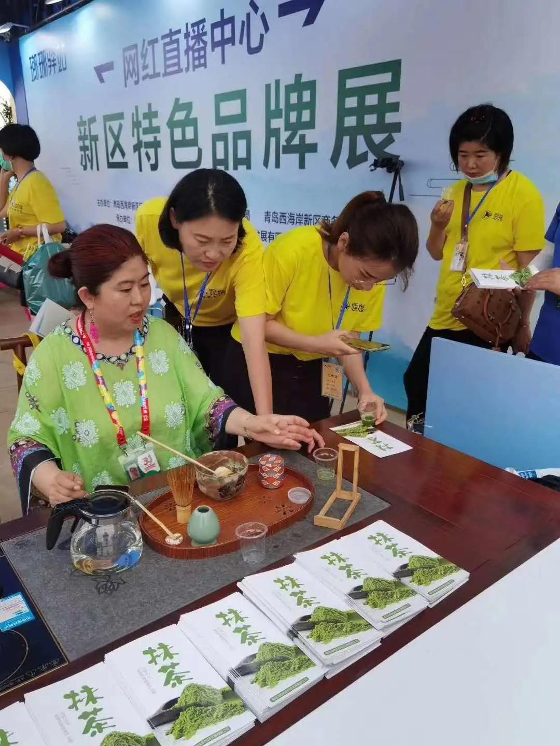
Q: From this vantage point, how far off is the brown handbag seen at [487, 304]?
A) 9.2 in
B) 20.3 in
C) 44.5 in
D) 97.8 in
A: D
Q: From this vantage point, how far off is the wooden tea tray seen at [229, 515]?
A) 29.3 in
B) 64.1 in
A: B
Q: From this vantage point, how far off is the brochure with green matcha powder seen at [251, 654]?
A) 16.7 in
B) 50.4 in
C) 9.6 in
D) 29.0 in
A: B
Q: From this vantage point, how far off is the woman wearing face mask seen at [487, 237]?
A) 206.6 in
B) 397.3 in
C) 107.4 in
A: C
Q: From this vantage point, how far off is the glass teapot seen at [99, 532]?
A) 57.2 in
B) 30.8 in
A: A
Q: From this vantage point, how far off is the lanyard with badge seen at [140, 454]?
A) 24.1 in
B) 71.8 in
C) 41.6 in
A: B
